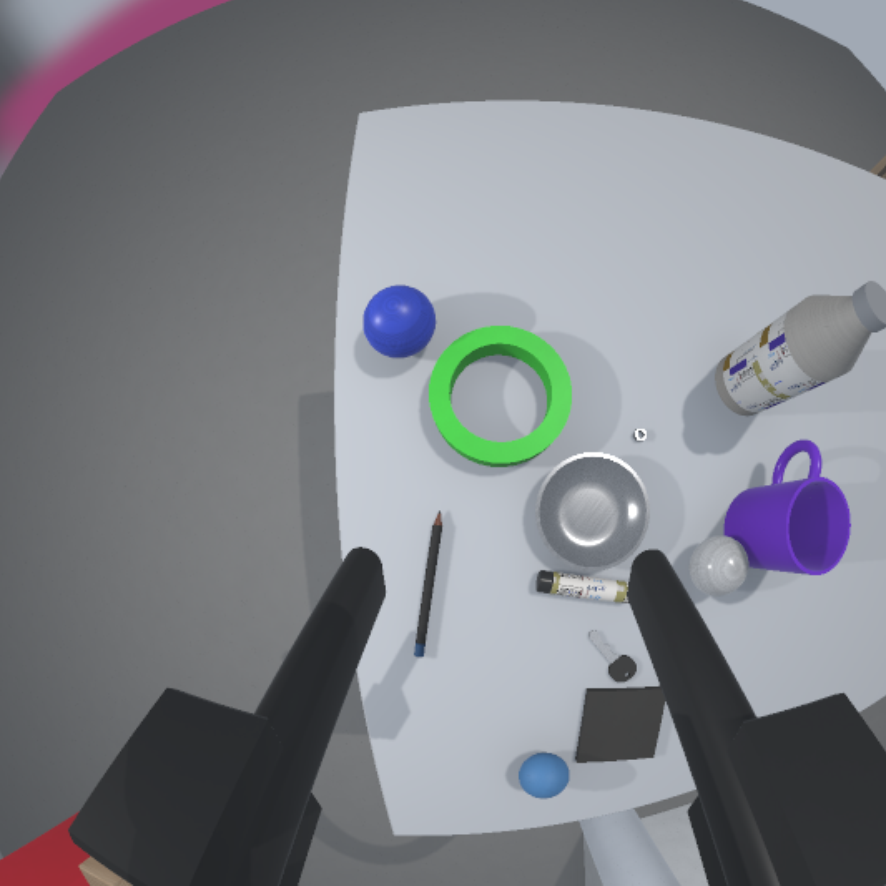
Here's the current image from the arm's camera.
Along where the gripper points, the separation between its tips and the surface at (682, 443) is 23.8 cm.
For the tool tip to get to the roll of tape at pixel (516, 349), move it 0.6 cm right, 3.6 cm up and 24.6 cm forward.
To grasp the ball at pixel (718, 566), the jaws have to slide right.
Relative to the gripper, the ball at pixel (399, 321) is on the left.
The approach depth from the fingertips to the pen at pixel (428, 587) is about 16.8 cm.
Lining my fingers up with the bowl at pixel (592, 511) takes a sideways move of 6.5 cm right.
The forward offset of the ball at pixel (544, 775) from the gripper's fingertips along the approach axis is 8.1 cm.
